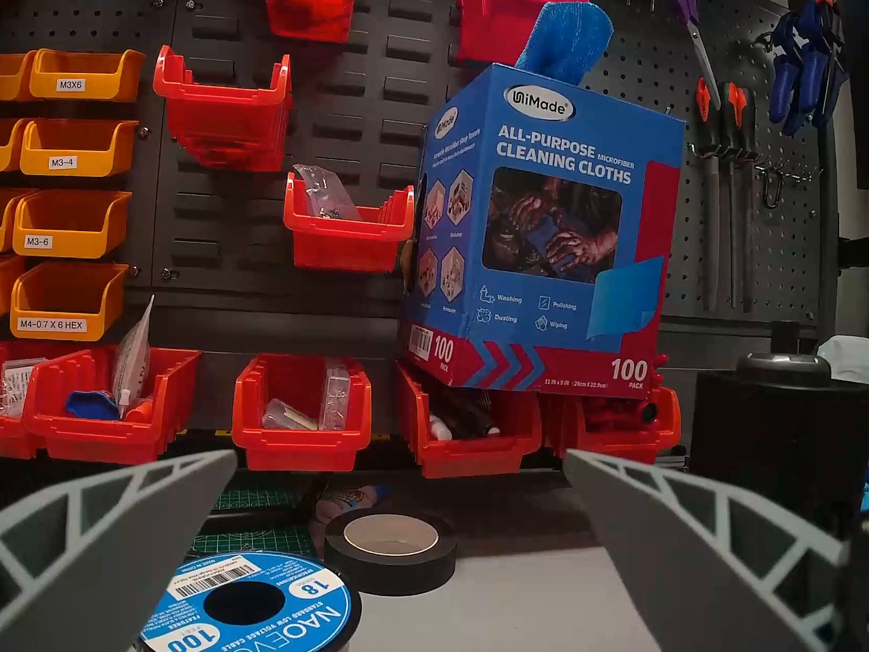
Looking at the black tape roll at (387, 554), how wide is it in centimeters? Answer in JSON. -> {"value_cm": 10.3}
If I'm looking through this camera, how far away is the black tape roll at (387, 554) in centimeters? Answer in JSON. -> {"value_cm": 38.4}
